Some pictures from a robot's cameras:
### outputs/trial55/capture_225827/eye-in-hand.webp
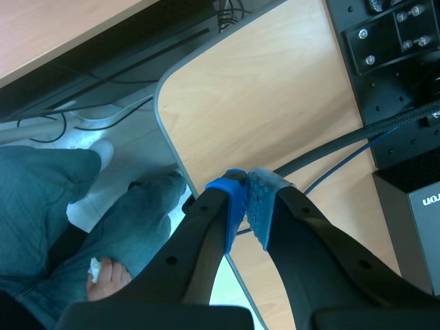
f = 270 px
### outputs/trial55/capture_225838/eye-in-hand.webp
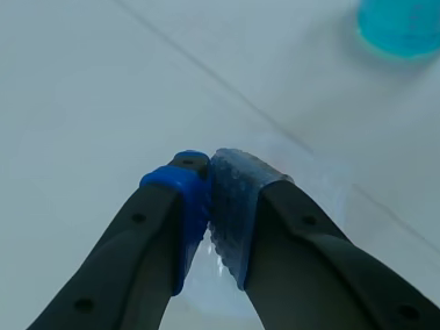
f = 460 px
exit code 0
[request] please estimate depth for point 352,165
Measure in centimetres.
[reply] 32.4 cm
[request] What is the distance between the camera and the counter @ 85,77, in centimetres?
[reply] 39.6 cm
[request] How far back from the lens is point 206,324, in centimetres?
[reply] 29.1 cm
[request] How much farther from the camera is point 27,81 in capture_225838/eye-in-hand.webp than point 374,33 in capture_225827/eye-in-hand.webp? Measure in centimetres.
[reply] 10.9 cm
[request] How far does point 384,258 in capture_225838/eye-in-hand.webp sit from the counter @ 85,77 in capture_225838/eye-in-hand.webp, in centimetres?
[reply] 27.9 cm
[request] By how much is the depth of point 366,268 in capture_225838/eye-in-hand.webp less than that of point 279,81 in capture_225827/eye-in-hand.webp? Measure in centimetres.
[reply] 24.7 cm
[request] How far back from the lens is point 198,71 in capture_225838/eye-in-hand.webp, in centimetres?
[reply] 37.9 cm
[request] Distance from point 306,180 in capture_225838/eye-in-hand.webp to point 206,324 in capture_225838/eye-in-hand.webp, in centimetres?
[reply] 11.8 cm
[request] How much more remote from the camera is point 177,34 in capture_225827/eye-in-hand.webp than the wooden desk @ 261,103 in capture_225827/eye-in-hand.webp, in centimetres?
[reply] 14.3 cm
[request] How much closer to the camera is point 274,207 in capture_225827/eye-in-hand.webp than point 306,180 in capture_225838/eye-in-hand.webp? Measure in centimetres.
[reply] 21.8 cm
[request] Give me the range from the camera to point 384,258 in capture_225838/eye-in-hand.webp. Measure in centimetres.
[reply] 29.4 cm
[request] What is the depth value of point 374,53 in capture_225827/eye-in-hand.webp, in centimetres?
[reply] 30.2 cm
